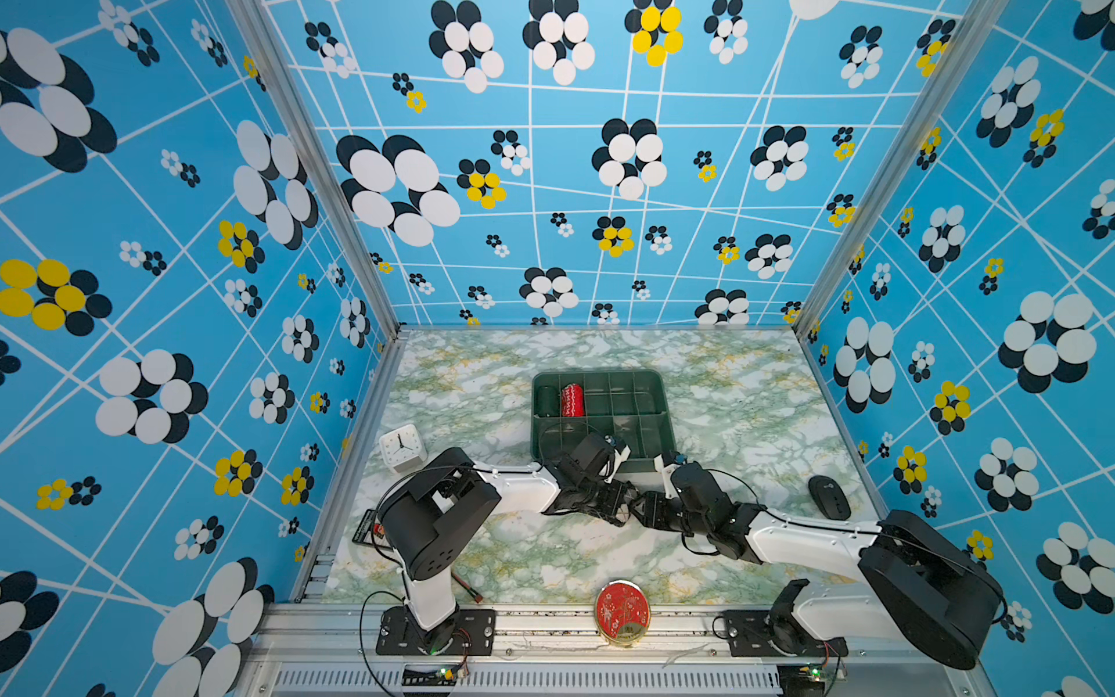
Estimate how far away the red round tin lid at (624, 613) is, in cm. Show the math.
Edge pixels: (596, 613), (651, 613)
True size ≈ 9.7 cm
Size in pixels = 651 − 596 = 55 px
Focal length ≈ 430 px
Distance from the camera = focal length × true size ÷ size in pixels = 430 × 9.7 ÷ 55 = 75.8 cm
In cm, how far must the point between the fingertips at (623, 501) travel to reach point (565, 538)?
14.2
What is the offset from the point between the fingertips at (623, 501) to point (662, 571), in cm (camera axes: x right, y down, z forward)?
6.5, 11.0, -7.5
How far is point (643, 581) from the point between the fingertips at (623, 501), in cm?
15.3
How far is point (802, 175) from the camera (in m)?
0.925
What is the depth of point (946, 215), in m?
0.788
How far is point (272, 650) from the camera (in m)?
0.742
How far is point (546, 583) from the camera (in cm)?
80.9
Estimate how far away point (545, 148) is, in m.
0.893
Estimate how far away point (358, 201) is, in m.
0.970
